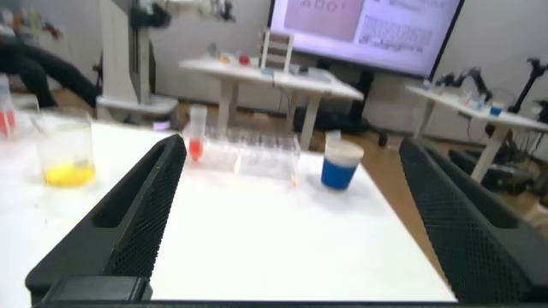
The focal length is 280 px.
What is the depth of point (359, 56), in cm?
301.5
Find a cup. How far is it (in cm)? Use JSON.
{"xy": [343, 155], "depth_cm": 53.6}
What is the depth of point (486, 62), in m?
3.25
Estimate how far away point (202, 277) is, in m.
0.34
